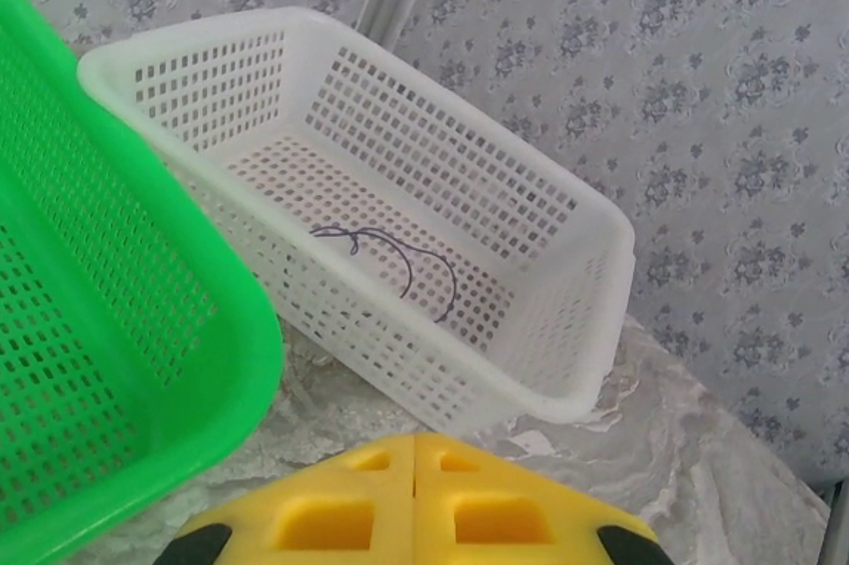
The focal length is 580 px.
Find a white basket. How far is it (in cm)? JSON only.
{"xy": [290, 123], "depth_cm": 54.0}
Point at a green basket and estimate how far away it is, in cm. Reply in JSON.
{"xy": [104, 345], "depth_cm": 31.7}
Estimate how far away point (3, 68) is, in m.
0.354
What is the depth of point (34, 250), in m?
0.340
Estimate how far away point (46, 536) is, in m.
0.171
